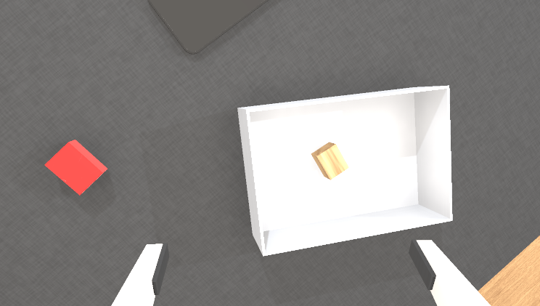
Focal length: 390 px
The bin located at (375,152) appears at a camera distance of 439 mm.
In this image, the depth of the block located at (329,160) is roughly 408 mm.
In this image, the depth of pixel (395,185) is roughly 450 mm.
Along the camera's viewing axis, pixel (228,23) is 382 mm out.
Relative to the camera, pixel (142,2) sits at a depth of 371 mm.
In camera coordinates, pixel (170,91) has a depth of 387 mm.
